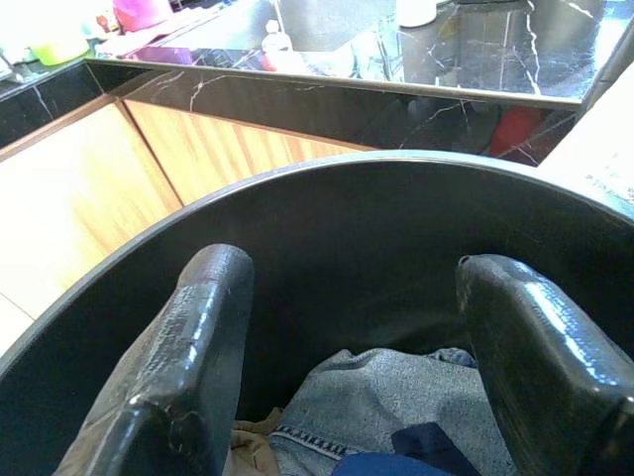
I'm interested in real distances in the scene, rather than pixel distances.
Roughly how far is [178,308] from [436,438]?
242 millimetres

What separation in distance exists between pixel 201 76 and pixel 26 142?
16.65 inches

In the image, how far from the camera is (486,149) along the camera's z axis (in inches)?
15.50

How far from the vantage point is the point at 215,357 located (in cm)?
6.5

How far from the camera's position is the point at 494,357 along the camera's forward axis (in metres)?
0.080

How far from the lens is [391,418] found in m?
0.273

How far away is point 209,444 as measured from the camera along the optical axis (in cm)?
6.3

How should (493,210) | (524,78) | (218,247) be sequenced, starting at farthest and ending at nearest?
1. (524,78)
2. (493,210)
3. (218,247)

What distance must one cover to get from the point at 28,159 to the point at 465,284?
1.006 metres

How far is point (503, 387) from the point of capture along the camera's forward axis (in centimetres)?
7.7

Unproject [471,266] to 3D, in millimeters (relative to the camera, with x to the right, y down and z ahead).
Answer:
(34, 7, 91)

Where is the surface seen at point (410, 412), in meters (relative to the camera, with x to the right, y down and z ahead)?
(0.060, 0.119, 0.272)

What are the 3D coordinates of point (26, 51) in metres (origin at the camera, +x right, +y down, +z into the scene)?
(-0.694, -0.435, 0.938)

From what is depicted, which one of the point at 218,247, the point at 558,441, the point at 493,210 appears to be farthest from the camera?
the point at 493,210

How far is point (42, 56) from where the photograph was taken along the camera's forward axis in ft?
3.046

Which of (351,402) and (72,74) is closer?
(351,402)

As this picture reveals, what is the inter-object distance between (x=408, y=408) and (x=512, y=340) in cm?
22.5

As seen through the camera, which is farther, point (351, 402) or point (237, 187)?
point (351, 402)

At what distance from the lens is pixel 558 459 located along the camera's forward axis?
0.063 meters

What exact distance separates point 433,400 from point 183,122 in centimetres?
78.1

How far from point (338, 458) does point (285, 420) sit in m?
0.046

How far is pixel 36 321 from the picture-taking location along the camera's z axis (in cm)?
17.6

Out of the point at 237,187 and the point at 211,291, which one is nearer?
the point at 211,291
